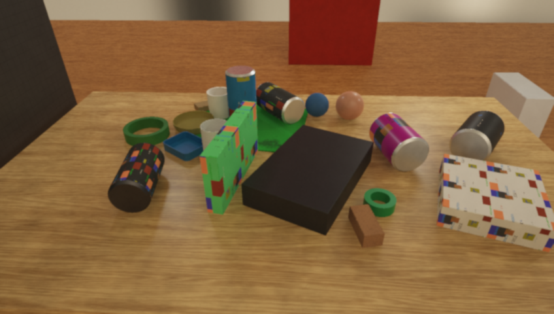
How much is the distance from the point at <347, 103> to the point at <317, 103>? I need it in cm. 7 cm
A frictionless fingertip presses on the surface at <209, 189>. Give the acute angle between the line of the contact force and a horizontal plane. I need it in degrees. 0°
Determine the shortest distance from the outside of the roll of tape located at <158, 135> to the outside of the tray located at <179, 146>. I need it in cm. 3 cm
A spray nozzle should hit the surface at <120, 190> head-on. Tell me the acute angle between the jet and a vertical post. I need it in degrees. 90°
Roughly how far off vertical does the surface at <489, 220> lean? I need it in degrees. 0°
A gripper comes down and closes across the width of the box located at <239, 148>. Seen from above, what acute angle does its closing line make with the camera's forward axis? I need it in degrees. 76°
